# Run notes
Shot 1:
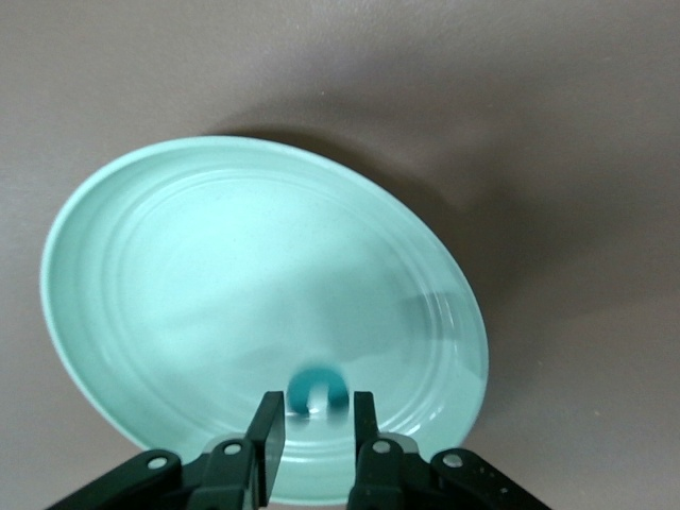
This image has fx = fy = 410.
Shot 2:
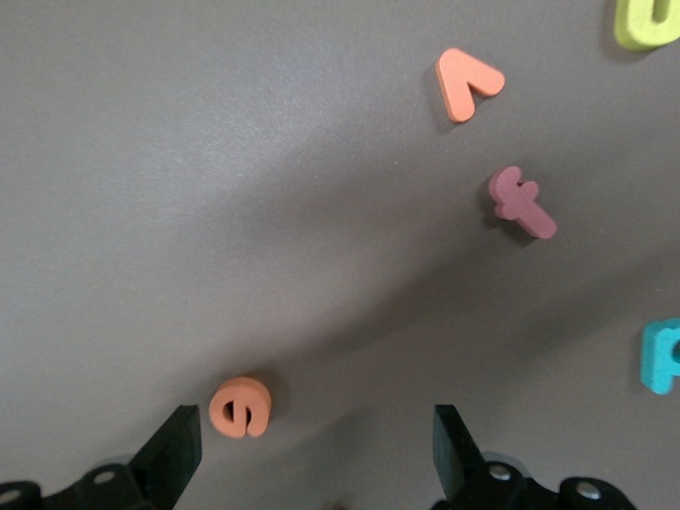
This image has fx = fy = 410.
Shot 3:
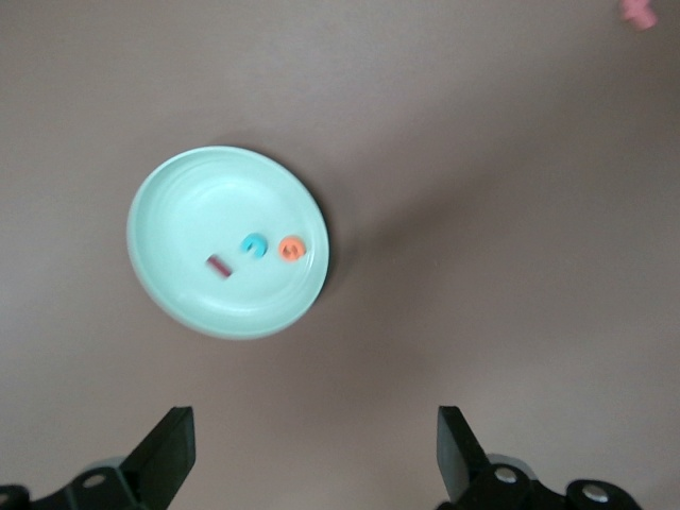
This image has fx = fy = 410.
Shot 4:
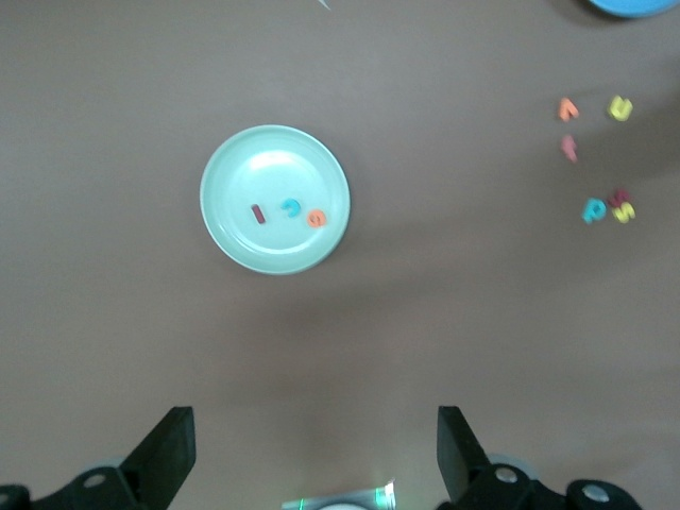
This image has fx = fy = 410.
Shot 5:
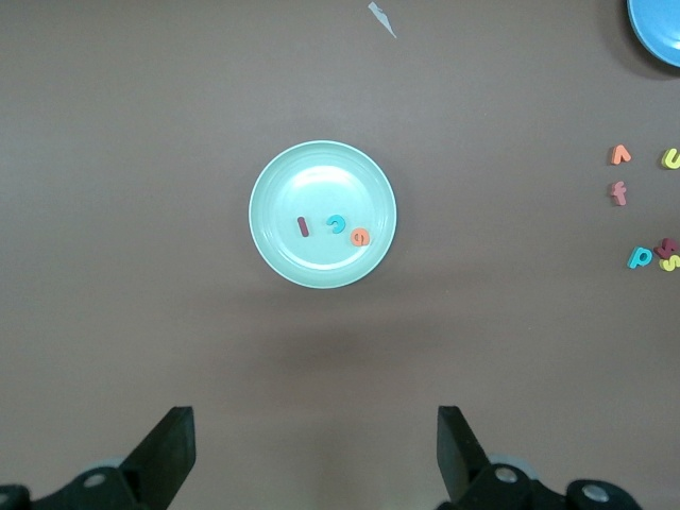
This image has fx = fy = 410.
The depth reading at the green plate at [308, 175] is 55.9 cm.
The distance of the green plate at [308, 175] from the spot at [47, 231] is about 38.1 cm.
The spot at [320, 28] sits 53.3 cm from the camera.
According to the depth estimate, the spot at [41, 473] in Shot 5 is 64.4 cm from the camera.
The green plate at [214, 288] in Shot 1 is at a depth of 18.7 cm.
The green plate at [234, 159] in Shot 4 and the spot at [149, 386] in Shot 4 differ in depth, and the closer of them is the green plate at [234, 159] in Shot 4.
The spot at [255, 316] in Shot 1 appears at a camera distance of 19.1 cm.
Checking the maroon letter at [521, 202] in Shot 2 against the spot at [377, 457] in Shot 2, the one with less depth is the maroon letter at [521, 202] in Shot 2.
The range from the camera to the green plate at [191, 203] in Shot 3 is 40.6 cm.
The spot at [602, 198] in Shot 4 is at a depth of 58.5 cm.
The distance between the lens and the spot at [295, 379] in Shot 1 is 20.1 cm.
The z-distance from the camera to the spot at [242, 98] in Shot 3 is 37.4 cm.
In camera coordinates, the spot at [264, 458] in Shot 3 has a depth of 52.7 cm.
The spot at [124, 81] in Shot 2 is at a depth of 15.3 cm.
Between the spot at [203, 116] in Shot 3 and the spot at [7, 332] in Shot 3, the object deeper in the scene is the spot at [7, 332] in Shot 3.
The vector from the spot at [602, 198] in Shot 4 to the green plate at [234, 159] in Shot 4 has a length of 52.1 cm.
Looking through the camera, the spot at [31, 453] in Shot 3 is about 54.2 cm away.
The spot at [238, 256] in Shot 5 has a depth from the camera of 58.4 cm.
